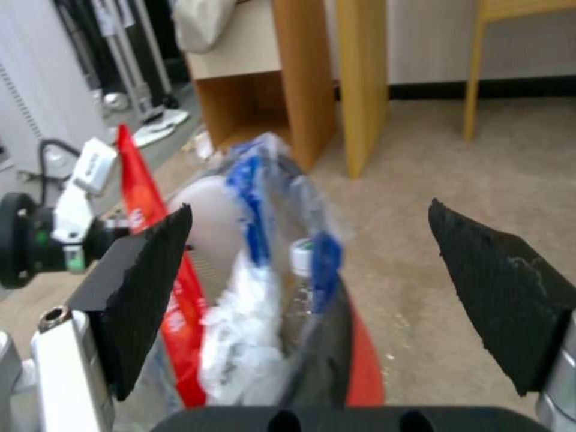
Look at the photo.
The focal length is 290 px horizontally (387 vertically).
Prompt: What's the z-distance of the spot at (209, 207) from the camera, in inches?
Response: 10.7 inches.

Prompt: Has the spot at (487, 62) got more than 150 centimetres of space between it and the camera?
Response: No.

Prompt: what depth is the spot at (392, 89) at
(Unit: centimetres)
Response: 120.6 centimetres.

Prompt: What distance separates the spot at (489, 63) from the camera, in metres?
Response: 1.006 metres.

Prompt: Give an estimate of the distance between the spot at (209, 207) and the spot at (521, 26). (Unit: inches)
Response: 44.9 inches.

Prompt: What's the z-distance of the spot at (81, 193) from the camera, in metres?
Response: 0.281 metres.

